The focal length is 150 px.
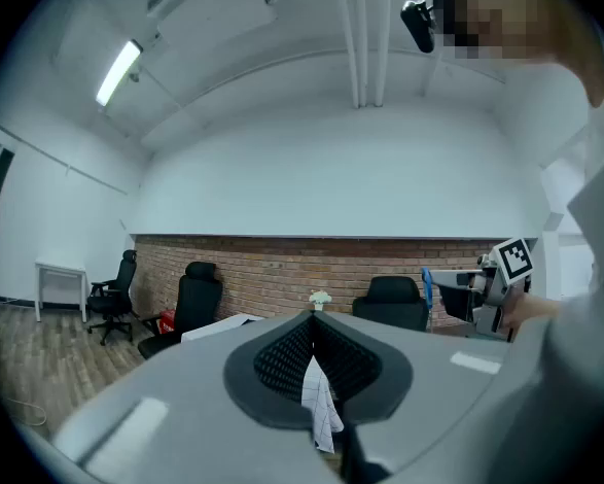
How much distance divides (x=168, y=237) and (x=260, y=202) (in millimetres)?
1558

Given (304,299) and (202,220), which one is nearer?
(304,299)

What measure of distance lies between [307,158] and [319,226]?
2.051 feet

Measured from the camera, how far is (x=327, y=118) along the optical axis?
4.122ft

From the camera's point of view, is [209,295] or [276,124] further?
[276,124]

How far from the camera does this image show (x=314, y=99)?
136.3 centimetres

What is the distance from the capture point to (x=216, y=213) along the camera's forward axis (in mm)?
1366

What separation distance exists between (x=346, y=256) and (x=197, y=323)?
1.400 metres

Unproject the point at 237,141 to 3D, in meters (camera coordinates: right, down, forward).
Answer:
(-0.752, -1.132, 1.510)

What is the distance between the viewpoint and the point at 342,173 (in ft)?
3.653

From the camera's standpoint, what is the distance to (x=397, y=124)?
1.063 meters

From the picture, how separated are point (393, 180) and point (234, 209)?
1339 millimetres

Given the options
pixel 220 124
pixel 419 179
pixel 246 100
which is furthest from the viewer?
pixel 220 124

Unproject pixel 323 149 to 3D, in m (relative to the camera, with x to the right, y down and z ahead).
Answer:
(0.179, -0.791, 1.196)

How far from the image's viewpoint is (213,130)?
1.722 m

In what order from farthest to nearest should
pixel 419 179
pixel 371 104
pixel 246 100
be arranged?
pixel 246 100, pixel 371 104, pixel 419 179

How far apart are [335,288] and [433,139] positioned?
156.9 centimetres

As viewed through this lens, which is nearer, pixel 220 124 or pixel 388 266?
pixel 388 266

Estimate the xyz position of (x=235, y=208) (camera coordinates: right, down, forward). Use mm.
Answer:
(-598, -294, 1315)

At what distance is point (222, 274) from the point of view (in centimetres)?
138.8

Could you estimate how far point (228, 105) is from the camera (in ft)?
5.030

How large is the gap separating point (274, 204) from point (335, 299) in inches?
34.27

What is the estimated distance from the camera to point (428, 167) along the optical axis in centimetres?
93.7
